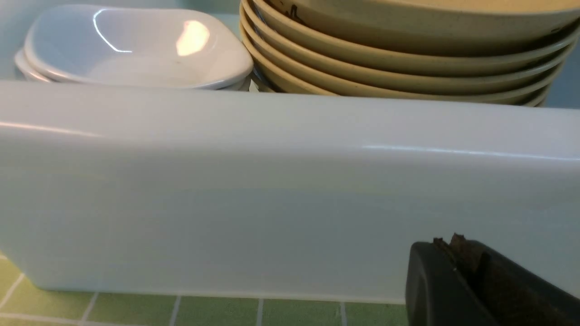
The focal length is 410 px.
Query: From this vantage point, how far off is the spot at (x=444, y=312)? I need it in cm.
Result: The spot at (x=444, y=312) sits 8.3 centimeters from the camera.
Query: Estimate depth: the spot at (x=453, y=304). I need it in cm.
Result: Measured from the camera, the spot at (x=453, y=304) is 8.6 centimeters away.
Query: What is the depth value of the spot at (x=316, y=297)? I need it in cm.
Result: The camera is separated from the spot at (x=316, y=297) by 23.6 centimeters.
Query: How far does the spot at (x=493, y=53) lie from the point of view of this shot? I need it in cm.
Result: The estimated depth of the spot at (x=493, y=53) from the camera is 21.2 centimeters.
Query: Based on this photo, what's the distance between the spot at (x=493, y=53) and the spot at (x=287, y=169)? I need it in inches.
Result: In the real scene, the spot at (x=493, y=53) and the spot at (x=287, y=169) are separated by 5.4 inches, point to point.
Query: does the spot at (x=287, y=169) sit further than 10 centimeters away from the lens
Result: Yes
